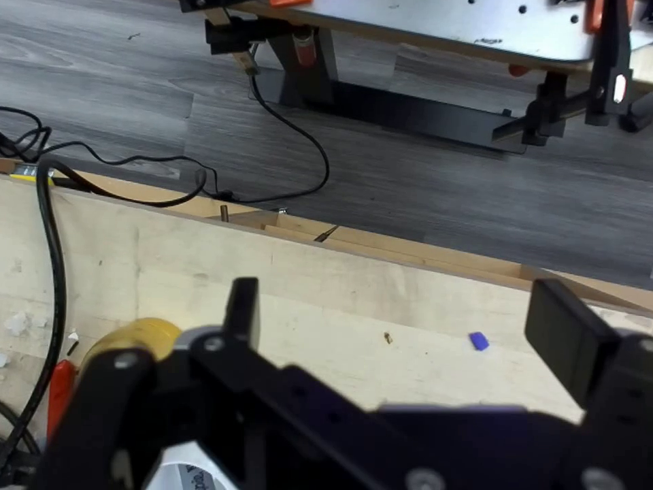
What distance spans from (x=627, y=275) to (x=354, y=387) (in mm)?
1120

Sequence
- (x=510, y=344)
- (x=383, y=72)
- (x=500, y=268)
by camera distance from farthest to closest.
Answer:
(x=383, y=72) > (x=500, y=268) > (x=510, y=344)

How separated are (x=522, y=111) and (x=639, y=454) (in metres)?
1.26

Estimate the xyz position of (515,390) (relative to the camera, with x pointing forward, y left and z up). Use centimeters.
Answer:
(37.7, -13.9, -10.8)

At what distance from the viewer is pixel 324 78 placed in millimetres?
877

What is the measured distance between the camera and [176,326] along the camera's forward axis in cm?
38.4

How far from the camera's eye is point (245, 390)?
9.3 cm

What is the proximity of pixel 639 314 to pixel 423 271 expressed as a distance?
0.513ft

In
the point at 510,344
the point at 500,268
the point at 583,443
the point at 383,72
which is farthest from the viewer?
the point at 383,72

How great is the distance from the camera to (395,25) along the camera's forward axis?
0.39m

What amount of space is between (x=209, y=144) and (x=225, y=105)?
0.11m

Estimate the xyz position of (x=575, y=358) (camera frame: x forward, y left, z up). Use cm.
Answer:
(13.7, -6.6, -3.0)

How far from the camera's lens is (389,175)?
4.126 feet

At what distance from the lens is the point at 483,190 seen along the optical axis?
1.25 meters

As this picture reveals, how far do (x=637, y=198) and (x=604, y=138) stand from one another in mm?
165

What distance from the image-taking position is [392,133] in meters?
1.25

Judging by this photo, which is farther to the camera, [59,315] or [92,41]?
[92,41]

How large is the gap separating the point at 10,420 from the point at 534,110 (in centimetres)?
53.3

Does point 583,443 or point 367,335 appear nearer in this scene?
point 583,443

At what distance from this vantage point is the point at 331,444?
79 mm

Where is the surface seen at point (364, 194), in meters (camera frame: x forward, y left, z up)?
(1.266, -0.096, 0.128)

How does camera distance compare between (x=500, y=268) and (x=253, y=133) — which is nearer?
(x=500, y=268)

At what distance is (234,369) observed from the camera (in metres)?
0.10
